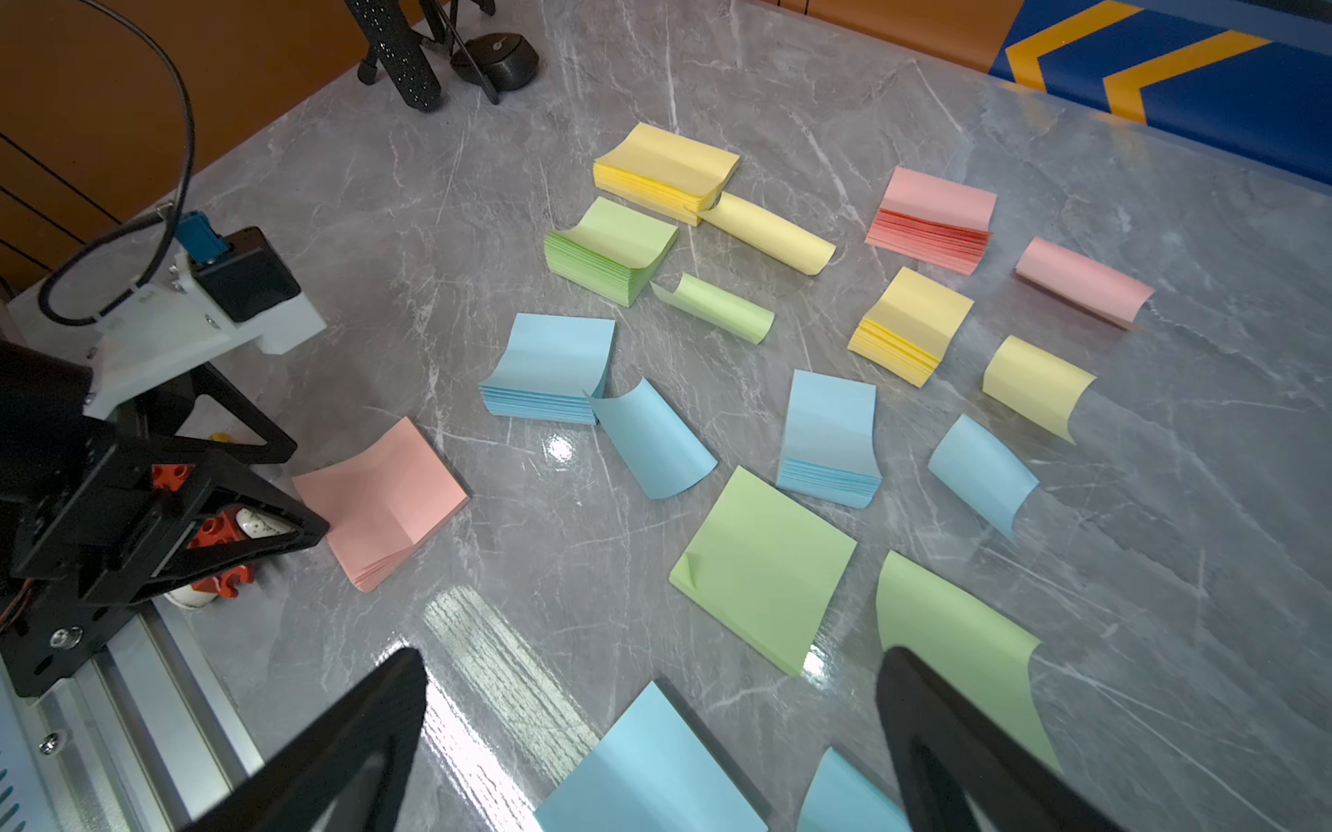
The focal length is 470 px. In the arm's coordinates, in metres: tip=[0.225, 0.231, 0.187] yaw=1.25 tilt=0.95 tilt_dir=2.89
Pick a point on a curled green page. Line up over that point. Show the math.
Curled green page: at (700, 299)
Going straight down, the gripper lands at: (684, 670)
Error right in the image ≈ 0.017 m
Error up in the image ≈ 0.221 m
Image right, in the arm's axes = (cos(yaw), sin(yaw)) = (cos(1.25), sin(1.25)) = (0.315, 0.949)
Image up, in the arm's axes = (-sin(yaw), cos(yaw)) = (-0.949, 0.315)
Move = error right * image right + error up * image up = 0.017 * (0.315, 0.949) + 0.221 * (-0.949, 0.315) = (-0.204, 0.086) m
Target = tip + move = (0.225, 0.231) + (-0.204, 0.086) = (0.021, 0.317) m
Distance to move = sqrt((-0.204)^2 + 0.086^2) = 0.221 m
Lined up already (within 0.02 m)? 0.221 >= 0.02, so no
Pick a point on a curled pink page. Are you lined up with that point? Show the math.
Curled pink page: at (1103, 290)
Going straight down, the gripper lands at: (684, 670)
Error right in the image ≈ 0.287 m
Error up in the image ≈ 0.212 m
Image right, in the arm's axes = (cos(yaw), sin(yaw)) = (cos(1.25), sin(1.25)) = (0.315, 0.949)
Image up, in the arm's axes = (-sin(yaw), cos(yaw)) = (-0.949, 0.315)
Move = error right * image right + error up * image up = 0.287 * (0.315, 0.949) + 0.212 * (-0.949, 0.315) = (-0.111, 0.339) m
Target = tip + move = (0.225, 0.231) + (-0.111, 0.339) = (0.114, 0.570) m
Distance to move = sqrt((-0.111)^2 + 0.339^2) = 0.357 m
Lined up (within 0.02 m)? 0.357 >= 0.02, so no
